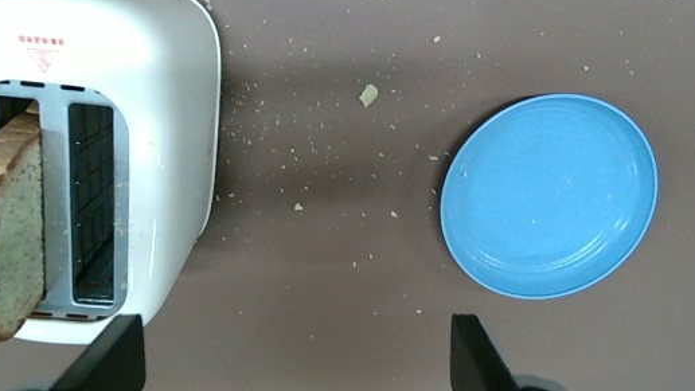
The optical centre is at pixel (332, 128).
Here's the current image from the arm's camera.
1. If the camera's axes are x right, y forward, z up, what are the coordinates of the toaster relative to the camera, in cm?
(-11.8, 28.1, 4.0)
